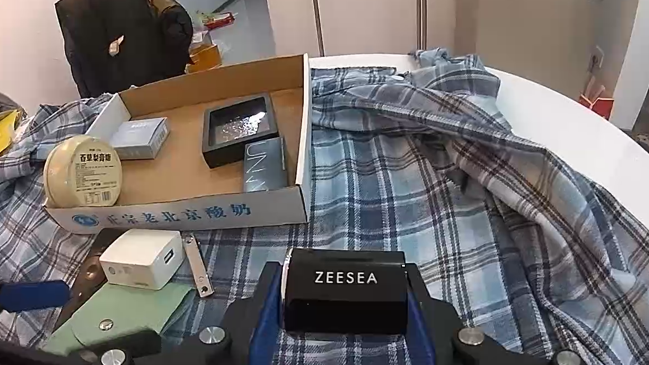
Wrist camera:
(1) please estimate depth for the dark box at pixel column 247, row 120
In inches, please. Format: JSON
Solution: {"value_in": 12.1}
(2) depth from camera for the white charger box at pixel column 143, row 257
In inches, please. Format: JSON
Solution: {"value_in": 7.4}
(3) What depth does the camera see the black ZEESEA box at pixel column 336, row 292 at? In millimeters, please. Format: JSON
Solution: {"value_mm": 101}
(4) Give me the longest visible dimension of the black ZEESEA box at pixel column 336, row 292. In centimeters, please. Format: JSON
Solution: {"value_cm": 3.8}
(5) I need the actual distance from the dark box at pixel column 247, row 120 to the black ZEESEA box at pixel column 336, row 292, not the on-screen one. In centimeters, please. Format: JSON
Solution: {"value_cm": 24.1}
